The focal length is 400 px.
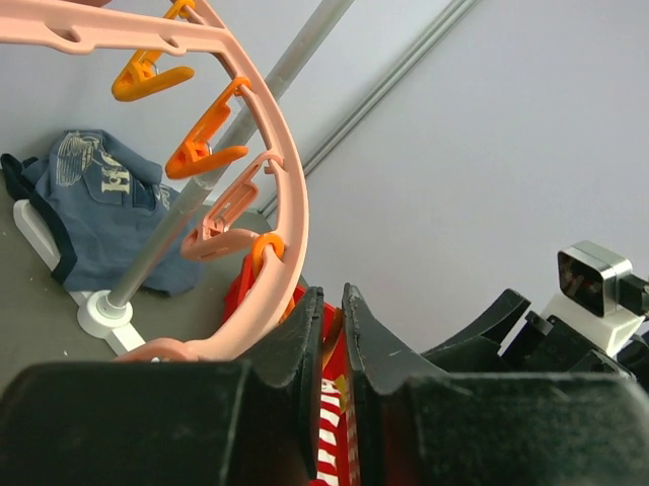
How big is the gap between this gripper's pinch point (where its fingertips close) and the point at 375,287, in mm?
799

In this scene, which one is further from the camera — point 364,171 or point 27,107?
point 364,171

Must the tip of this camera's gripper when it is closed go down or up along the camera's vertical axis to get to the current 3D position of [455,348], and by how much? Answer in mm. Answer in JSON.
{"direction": "down", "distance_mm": 61}

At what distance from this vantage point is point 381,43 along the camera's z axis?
33.46 inches

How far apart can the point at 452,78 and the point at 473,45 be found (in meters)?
0.080

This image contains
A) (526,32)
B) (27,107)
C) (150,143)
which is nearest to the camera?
(27,107)

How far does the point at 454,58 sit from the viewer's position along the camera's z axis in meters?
0.880

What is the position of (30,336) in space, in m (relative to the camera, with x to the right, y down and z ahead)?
(-0.330, 0.103, 0.432)

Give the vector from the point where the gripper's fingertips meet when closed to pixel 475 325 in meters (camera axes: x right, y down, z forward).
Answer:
(0.114, 0.046, 0.164)

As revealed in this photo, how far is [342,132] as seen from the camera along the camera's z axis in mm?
987

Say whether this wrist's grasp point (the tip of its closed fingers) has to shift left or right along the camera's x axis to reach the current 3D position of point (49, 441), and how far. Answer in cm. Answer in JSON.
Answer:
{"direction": "left", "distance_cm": 2.3}

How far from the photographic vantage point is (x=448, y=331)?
0.845 metres

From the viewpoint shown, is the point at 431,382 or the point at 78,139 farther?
the point at 78,139

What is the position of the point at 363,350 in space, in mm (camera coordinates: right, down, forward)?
(7, 23, 85)

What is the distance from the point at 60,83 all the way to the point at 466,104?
748 millimetres

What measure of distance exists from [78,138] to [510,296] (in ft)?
1.993

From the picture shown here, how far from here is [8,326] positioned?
42.3 centimetres

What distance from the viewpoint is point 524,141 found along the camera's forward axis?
2.600ft

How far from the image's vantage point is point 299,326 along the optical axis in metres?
0.102

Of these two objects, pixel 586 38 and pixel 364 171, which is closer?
pixel 586 38

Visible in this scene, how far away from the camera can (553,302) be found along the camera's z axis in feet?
0.997

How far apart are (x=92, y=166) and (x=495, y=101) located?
763 millimetres

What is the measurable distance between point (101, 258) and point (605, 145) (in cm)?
85.7

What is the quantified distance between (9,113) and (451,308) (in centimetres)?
82.5

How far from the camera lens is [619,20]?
72.3cm

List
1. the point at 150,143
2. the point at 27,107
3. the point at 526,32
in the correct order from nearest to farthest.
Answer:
1. the point at 27,107
2. the point at 150,143
3. the point at 526,32

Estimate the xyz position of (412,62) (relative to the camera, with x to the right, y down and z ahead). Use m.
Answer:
(0.192, -0.422, 0.916)
